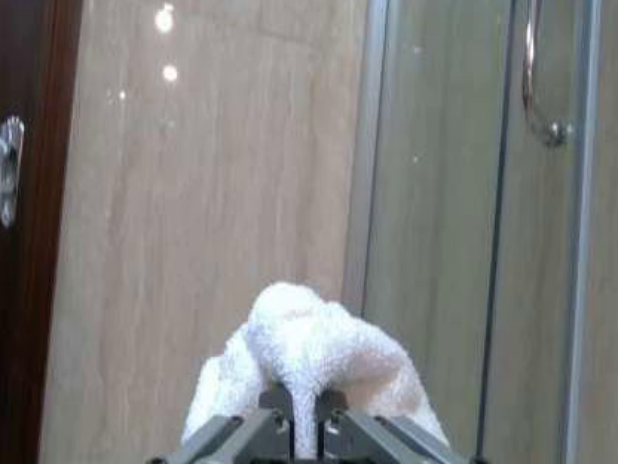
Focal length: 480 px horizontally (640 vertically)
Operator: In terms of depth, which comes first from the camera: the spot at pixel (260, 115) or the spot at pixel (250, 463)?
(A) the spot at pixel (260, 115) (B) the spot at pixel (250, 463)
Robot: B
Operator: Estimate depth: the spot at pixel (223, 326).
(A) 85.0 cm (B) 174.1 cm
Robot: A
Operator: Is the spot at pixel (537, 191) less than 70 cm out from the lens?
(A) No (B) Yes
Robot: B
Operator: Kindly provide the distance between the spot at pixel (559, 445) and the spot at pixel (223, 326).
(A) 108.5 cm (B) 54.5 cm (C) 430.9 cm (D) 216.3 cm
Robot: B
